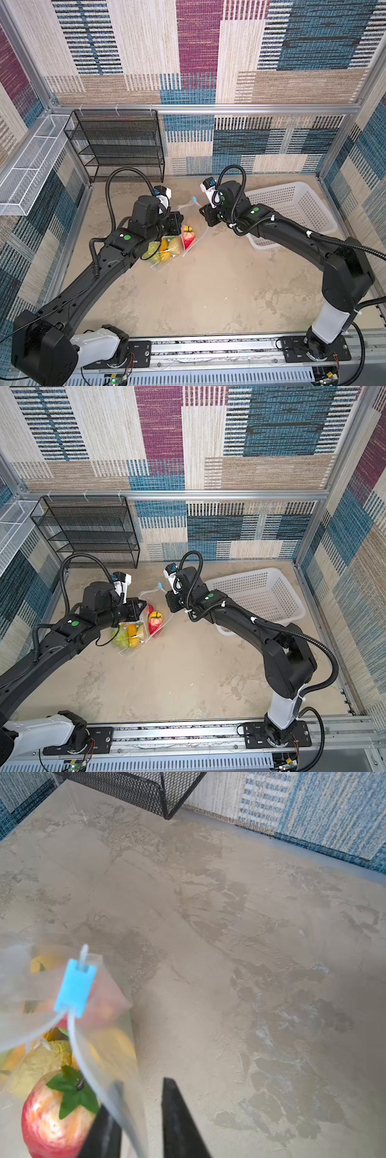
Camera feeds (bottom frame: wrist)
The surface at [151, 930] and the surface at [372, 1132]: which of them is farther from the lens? The surface at [151, 930]
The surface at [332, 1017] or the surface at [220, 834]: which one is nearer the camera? The surface at [332, 1017]
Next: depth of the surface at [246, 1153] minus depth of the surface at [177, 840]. -0.158 metres
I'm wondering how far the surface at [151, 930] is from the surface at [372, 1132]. 0.292 metres
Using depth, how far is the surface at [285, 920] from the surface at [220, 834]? 0.173 metres
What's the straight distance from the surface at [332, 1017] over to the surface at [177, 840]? 0.319 metres
